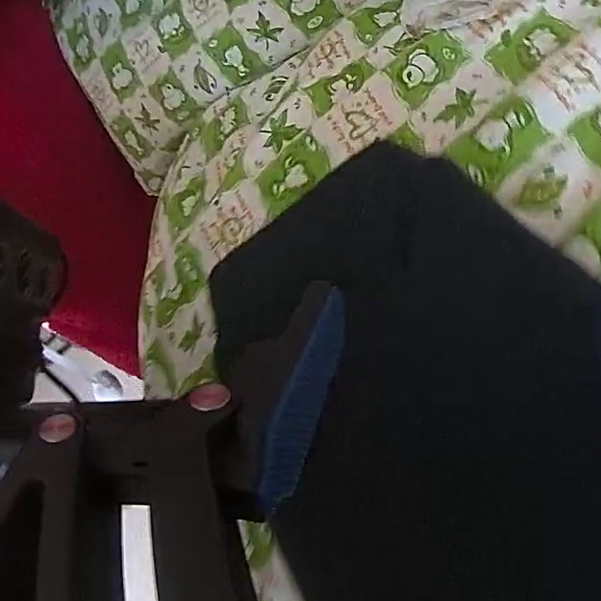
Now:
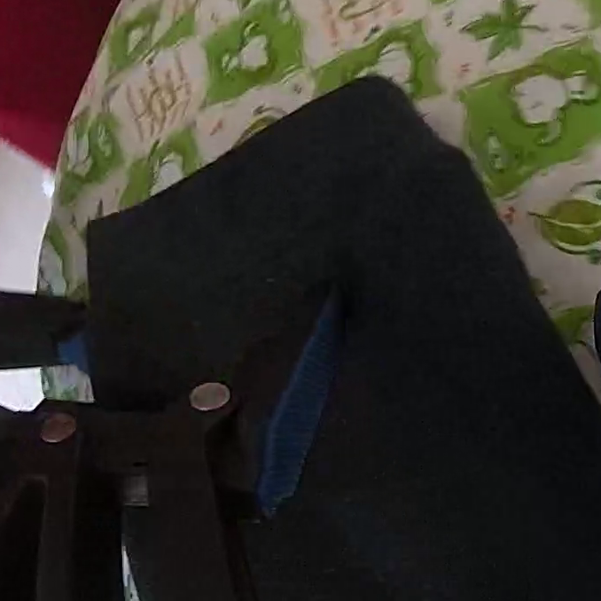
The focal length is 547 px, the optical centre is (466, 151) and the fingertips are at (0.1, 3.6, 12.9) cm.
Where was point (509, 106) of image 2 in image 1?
[475, 145]
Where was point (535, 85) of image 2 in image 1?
[488, 128]
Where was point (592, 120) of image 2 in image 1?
[528, 136]
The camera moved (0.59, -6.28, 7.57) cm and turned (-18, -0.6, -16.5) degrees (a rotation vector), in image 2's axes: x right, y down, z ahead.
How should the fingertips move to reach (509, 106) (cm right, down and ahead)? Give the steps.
Same point in image 1: (475, 145)
Lens distortion: small
Corrected for the turn = (475, 145) rotated by (18, 0.6, 16.5) degrees = (508, -27)
Parallax in y = -27 - 106 = -133 px
Pixels from centre = -27 - 151 = -178 px
Depth = (focal length · move down - pixels from centre · move ahead) / parallax = (547 · (-6.28) - (-178) · 7.57) / (-133) = (-3435.16 - (-1347.46)) / (-133) = -2087.7 / (-133) = 15.7 cm
Right of the camera = (x - centre x) · depth / focal length = (509 - 466) · 15.7 / 547 = 1.2 cm
Down from the camera = (y - centre y) · depth / focal length = (106 - 151) · 15.7 / 547 = -1.3 cm
From the fingertips = (right, down, depth) - fingertips = (1.2, -1.3, 15.7) - (0.1, 3.6, 12.9) = (1.1, -4.9, 2.8) cm
Would closing now pinch that exact spot? no
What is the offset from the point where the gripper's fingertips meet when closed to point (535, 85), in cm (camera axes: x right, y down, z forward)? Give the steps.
Same point in image 1: (488, 128)
Lens distortion: small
Corrected for the turn = (488, 128) rotated by (18, 0.6, 16.5) degrees = (527, -41)
Parallax in y = -41 - 85 = -126 px
Pixels from centre = -41 - 151 = -192 px
Depth = (focal length · move down - pixels from centre · move ahead) / parallax = (547 · (-6.28) - (-192) · 7.57) / (-126) = (-3435.16 - (-1453.44)) / (-126) = -1981.72 / (-126) = 15.7 cm
Right of the camera = (x - centre x) · depth / focal length = (535 - 466) · 15.7 / 547 = 2.0 cm
Down from the camera = (y - centre y) · depth / focal length = (85 - 151) · 15.7 / 547 = -1.9 cm
From the fingertips = (right, down, depth) - fingertips = (2.0, -1.9, 15.7) - (0.1, 3.6, 12.9) = (1.9, -5.5, 2.8) cm
Would closing now pinch that exact spot? no
